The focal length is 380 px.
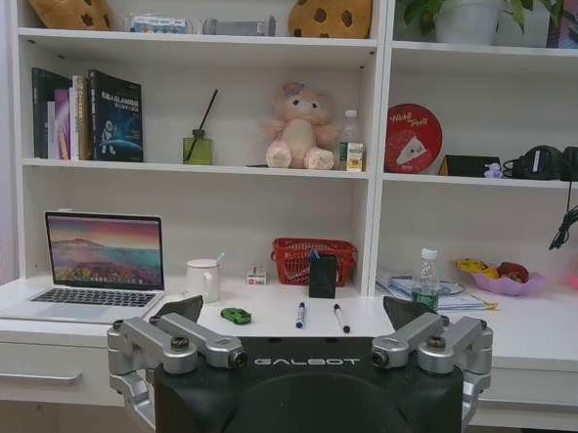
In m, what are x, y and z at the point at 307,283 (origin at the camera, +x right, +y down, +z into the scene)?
(0.055, 0.201, 1.142)

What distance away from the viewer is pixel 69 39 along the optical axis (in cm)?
101.2

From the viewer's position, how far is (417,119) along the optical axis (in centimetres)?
118.6

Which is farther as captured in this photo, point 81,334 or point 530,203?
point 530,203

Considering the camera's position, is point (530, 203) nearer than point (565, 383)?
No

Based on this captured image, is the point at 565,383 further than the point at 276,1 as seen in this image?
No

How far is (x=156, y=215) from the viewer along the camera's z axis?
1287 mm

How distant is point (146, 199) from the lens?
1282mm

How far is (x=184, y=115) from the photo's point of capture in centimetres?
124.8

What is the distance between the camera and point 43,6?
0.979m

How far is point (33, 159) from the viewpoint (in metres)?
1.028

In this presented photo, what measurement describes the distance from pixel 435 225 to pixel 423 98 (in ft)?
1.376

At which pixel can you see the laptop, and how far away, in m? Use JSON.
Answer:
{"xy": [100, 268], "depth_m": 0.973}

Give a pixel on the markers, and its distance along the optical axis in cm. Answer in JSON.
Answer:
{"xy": [300, 314], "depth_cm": 89.5}

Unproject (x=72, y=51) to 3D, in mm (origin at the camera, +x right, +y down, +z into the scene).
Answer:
(-647, -495, 1111)

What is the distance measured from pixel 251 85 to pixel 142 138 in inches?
15.72

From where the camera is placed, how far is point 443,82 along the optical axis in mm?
1237

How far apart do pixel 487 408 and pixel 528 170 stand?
2.248ft

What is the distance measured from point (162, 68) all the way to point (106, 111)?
250 mm
